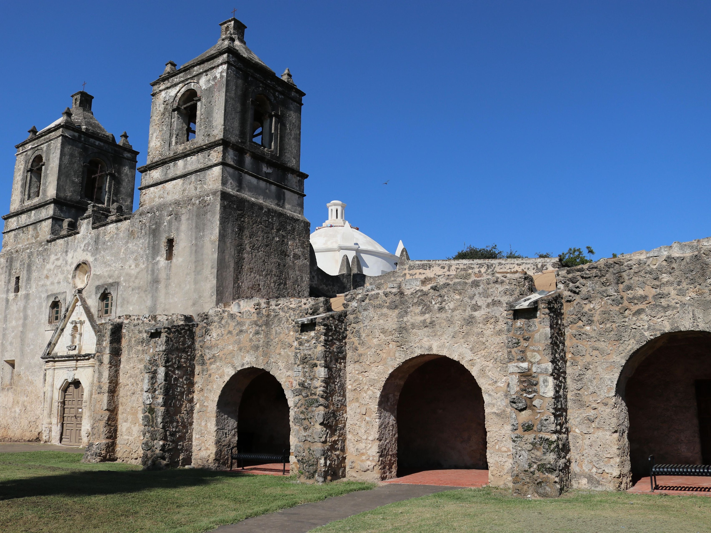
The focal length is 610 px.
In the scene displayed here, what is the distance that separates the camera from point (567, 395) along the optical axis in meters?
9.56

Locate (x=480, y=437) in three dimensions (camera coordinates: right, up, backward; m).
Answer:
(2.56, -3.51, -12.43)

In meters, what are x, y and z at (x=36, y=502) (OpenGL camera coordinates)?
(-4.49, -3.33, -8.53)

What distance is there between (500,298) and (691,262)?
283 cm

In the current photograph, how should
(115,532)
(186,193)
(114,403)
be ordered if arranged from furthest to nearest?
(186,193) > (114,403) > (115,532)

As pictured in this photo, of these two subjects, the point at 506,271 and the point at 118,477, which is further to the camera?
the point at 506,271

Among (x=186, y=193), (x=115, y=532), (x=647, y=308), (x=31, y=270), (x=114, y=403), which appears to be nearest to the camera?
(x=115, y=532)

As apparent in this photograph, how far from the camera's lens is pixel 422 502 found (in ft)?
28.4

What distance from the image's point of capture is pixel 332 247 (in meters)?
42.5

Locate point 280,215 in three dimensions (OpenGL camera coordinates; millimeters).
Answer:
(-2312, 1554, -18571)

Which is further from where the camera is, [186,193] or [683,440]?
[186,193]

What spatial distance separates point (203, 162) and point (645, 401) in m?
13.0

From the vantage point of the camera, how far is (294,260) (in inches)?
739

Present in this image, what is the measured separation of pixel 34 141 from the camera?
80.8 ft

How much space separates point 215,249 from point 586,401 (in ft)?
34.2

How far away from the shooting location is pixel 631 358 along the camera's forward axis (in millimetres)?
9200

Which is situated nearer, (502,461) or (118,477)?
(502,461)

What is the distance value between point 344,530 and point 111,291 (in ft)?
47.2

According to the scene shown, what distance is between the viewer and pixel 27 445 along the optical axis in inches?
751

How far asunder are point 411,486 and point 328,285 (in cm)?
1157

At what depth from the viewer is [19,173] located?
25.0 m

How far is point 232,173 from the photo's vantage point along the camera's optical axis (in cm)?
1744

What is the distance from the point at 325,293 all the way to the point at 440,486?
37.1 ft
